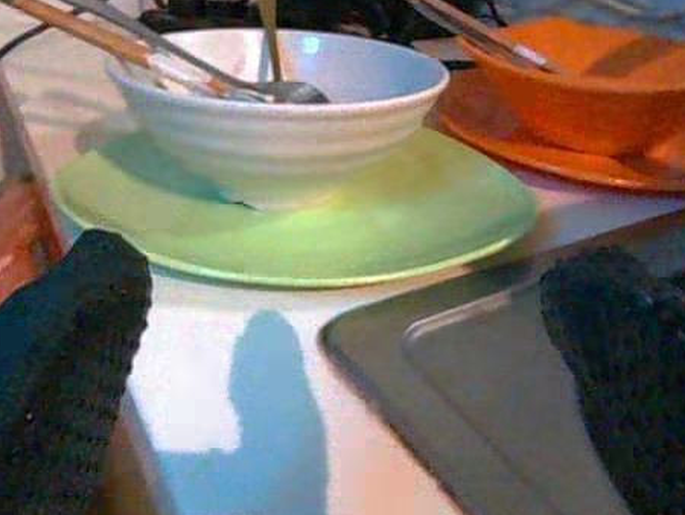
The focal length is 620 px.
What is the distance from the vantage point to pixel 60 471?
69 millimetres

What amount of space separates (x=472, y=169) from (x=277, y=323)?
0.517ft

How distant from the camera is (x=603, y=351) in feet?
0.288

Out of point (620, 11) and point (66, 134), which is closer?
point (66, 134)

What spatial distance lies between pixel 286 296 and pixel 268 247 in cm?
3.0

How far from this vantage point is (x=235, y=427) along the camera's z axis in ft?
0.610

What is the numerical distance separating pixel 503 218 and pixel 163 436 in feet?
0.569

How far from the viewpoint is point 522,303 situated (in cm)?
24.7

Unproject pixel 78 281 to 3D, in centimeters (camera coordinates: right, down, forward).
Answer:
(-3.4, 0.3, 7.7)

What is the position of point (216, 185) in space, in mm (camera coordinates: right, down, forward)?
(-58, -33, 276)

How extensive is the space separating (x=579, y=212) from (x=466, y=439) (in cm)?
18.3

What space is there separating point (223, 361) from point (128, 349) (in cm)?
12.3

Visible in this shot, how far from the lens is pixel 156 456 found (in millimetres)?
179

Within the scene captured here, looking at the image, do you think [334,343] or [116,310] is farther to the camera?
[334,343]

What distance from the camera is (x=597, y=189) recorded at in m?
0.351

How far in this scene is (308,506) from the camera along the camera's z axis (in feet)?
0.538

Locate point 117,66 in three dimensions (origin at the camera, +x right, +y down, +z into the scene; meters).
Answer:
(-0.102, -0.087, 0.267)

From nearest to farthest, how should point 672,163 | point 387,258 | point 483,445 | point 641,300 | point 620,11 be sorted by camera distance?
point 641,300 → point 483,445 → point 387,258 → point 672,163 → point 620,11

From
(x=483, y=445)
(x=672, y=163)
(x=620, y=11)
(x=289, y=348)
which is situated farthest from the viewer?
(x=620, y=11)

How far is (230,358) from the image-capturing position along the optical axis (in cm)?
21.1

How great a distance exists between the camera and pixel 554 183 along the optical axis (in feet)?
1.165

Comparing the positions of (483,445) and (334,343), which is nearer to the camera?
(483,445)

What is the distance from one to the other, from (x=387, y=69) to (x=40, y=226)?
27.8 centimetres
